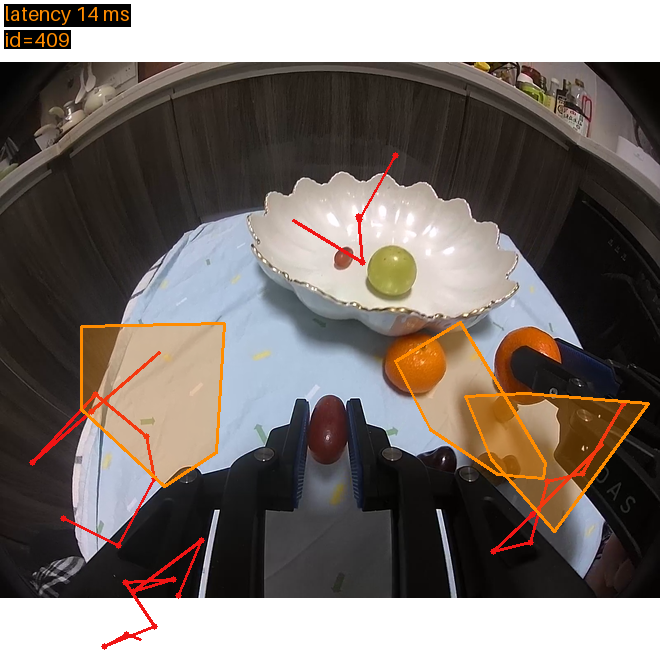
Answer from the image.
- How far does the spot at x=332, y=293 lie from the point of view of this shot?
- 24.4 centimeters
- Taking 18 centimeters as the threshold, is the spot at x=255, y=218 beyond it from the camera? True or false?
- true
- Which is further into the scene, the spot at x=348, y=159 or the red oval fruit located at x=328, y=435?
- the spot at x=348, y=159
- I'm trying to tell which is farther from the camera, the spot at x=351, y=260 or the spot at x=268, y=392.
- the spot at x=351, y=260
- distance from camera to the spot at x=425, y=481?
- 6.0 centimeters
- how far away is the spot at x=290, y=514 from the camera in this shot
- 13.6 centimeters
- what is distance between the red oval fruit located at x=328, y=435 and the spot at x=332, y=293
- 16.6 centimeters
